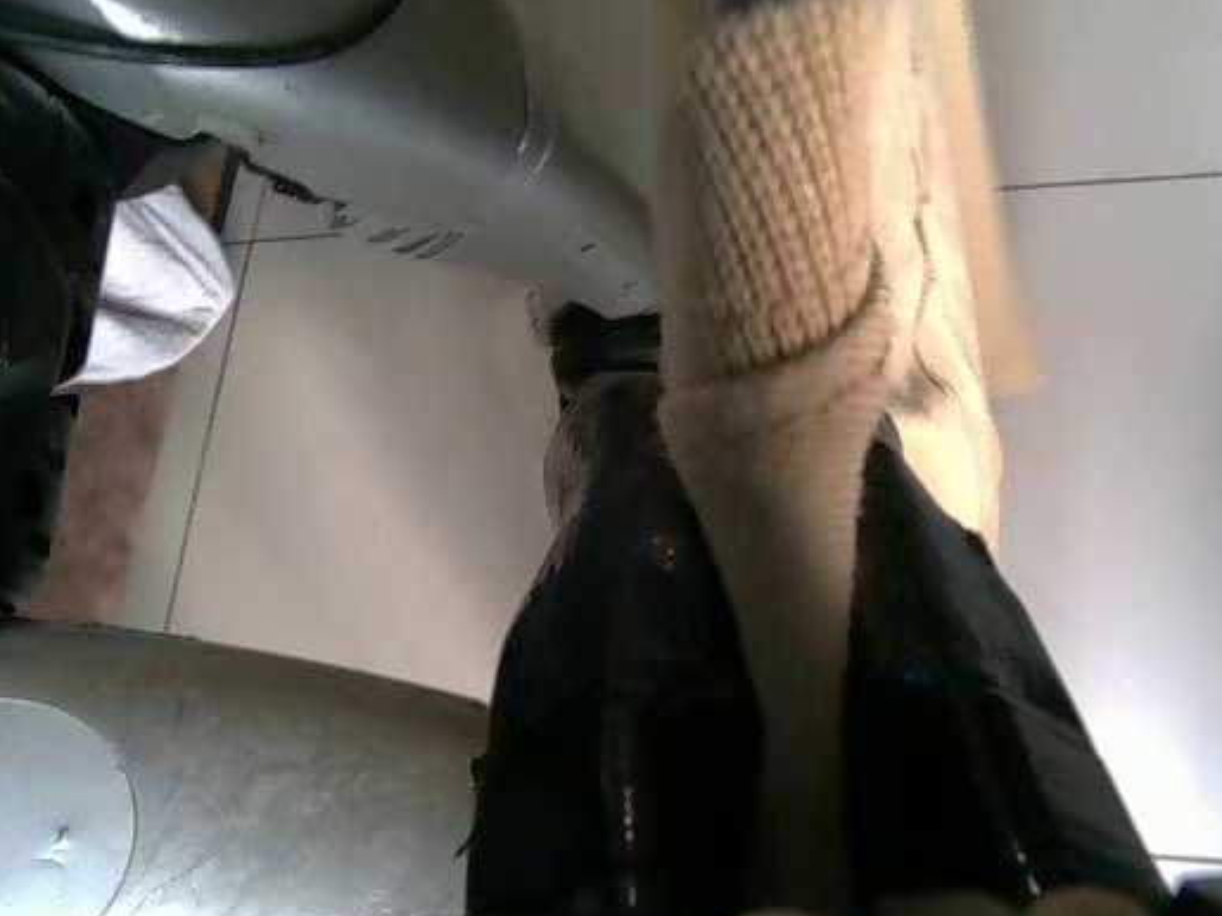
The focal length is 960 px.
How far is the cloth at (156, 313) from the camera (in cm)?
87.0
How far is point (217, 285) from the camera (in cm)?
90.1
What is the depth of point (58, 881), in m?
0.169
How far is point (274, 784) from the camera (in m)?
0.191
